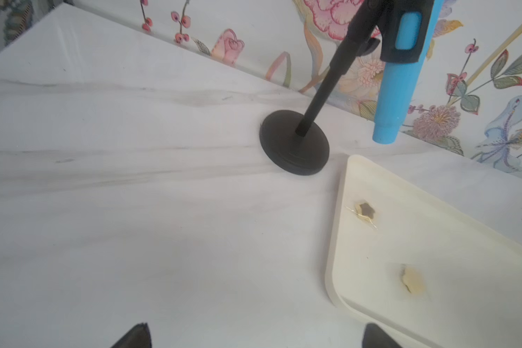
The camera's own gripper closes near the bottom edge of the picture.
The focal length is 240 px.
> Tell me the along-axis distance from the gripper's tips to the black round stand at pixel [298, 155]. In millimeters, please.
Around 258 millimeters to go.
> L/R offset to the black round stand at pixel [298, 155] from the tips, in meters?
Best guess: 0.058 meters to the right.
